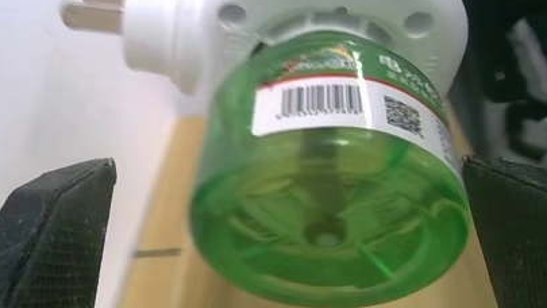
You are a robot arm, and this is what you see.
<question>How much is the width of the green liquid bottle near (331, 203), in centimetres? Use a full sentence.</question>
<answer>Side to side, the width of the green liquid bottle near (331, 203) is about 4.6 cm.</answer>
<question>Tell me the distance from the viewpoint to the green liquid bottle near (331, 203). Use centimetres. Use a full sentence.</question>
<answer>Relative to the camera, the green liquid bottle near (331, 203) sits at a depth of 9.2 cm.</answer>
